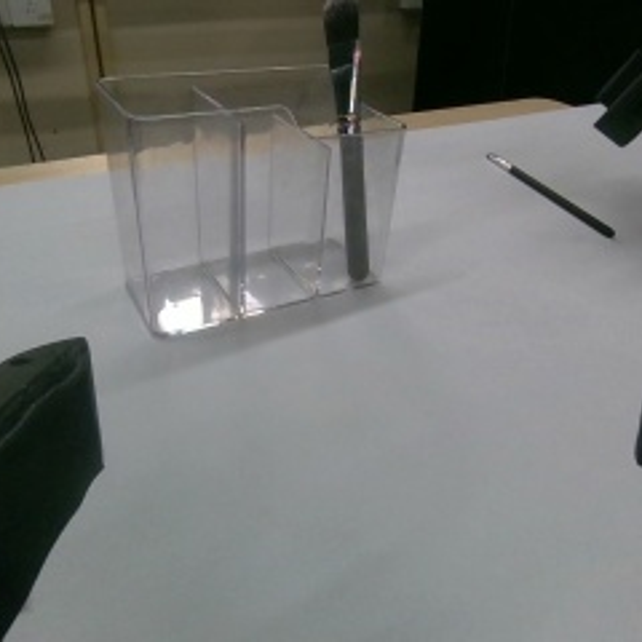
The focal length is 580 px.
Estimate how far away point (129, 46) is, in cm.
140.2
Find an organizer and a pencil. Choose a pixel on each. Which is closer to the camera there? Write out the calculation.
Organizer: pixel (226, 145), depth ≈ 22.7 cm
Pencil: pixel (501, 164), depth ≈ 47.7 cm
Depths: 22.7 < 47.7
Answer: organizer
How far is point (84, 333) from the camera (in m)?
0.268
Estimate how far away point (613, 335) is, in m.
0.292
